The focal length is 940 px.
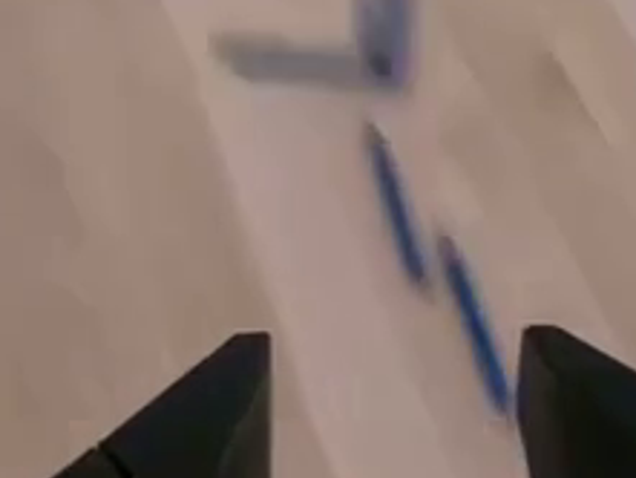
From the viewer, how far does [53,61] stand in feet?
1.52

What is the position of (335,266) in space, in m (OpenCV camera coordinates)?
(0.008, 0.012, 0.423)

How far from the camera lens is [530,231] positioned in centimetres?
44.1

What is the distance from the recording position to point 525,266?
0.43 meters

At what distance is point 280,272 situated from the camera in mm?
420

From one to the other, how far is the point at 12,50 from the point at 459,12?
0.24m

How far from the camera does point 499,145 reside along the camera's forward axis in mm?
463

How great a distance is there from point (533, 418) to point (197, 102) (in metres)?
0.38

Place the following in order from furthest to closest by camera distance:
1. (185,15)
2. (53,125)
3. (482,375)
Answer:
1. (185,15)
2. (53,125)
3. (482,375)

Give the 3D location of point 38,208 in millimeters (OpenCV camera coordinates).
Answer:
(-128, -14, 424)

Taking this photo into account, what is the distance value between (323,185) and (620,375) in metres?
0.35

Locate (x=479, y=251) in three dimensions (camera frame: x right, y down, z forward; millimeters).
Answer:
(74, 6, 434)

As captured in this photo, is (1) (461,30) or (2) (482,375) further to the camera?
(1) (461,30)

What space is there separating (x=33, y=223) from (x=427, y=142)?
192 millimetres

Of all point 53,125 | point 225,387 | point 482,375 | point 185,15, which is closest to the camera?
point 225,387

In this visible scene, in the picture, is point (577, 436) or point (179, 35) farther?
point (179, 35)

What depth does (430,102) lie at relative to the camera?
18.58 inches

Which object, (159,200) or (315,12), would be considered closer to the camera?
(159,200)

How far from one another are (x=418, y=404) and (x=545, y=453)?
30.3 cm

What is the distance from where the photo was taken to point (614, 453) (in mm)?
80

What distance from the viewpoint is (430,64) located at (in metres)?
0.48

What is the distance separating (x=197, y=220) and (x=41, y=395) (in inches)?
4.09

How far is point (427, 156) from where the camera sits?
456 mm
